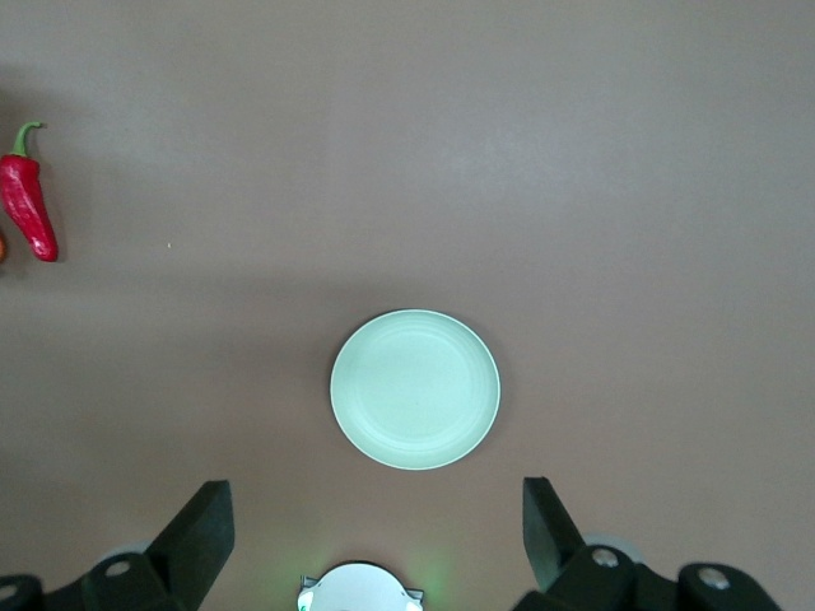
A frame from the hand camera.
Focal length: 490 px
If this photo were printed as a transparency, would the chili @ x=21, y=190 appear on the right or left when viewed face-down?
right
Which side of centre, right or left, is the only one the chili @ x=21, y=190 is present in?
left
